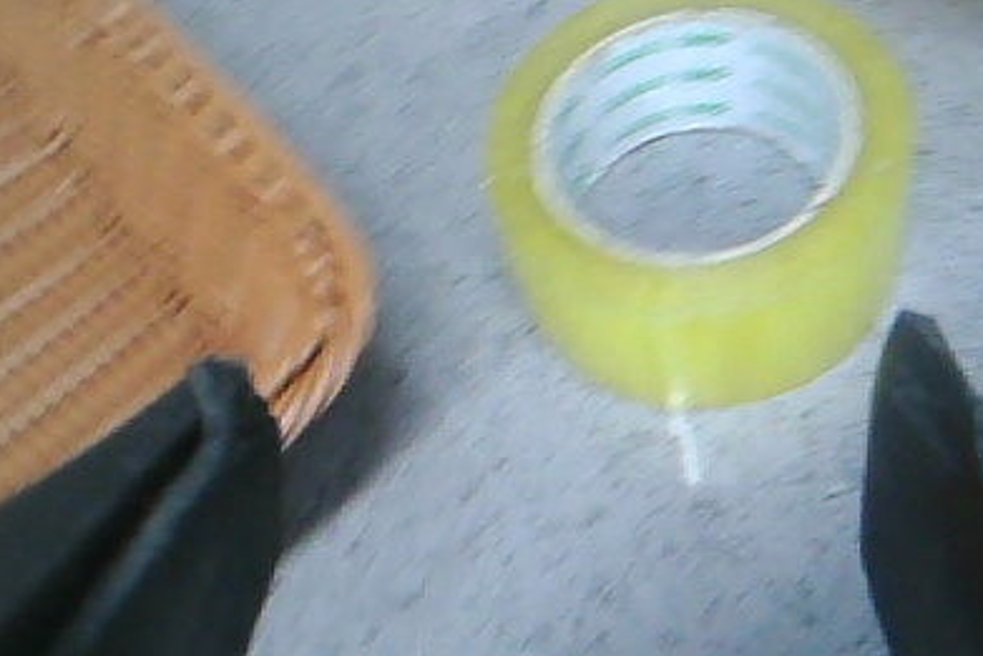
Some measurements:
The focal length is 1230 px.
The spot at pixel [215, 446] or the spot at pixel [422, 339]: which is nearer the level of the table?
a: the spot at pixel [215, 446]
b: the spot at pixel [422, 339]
b: the spot at pixel [422, 339]
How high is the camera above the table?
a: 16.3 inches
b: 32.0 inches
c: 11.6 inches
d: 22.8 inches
c: 11.6 inches
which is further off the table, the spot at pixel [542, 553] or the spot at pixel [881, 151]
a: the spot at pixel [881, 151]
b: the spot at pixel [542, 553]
a: the spot at pixel [881, 151]
